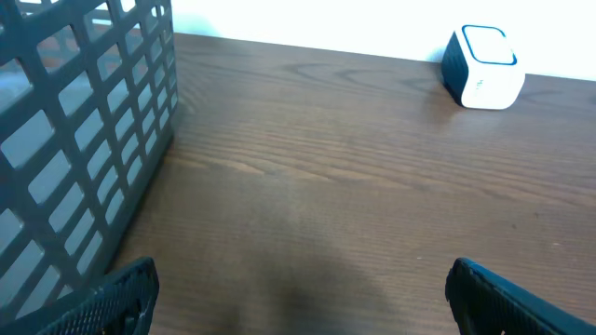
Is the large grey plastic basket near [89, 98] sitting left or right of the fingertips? left
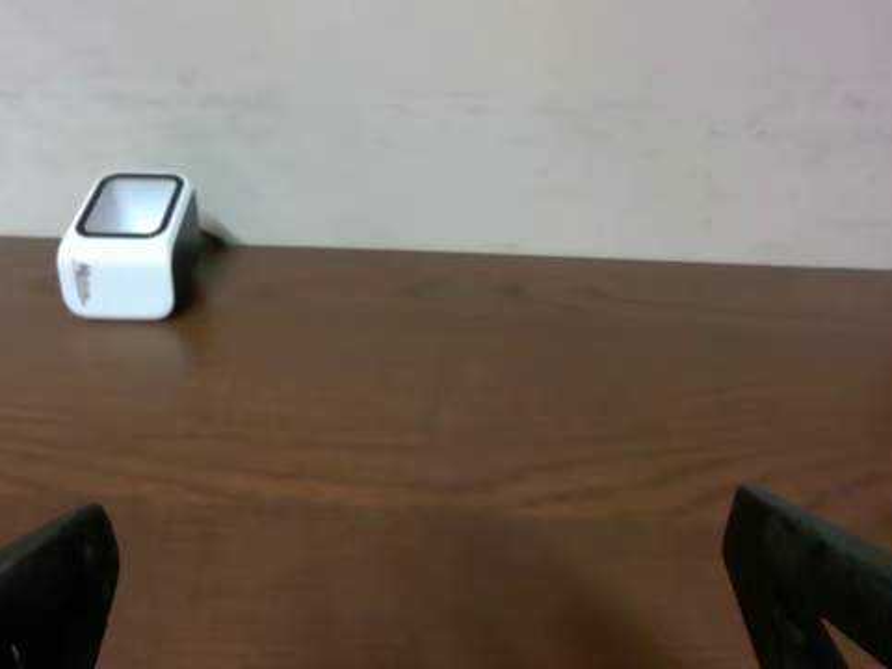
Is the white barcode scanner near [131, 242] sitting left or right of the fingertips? left
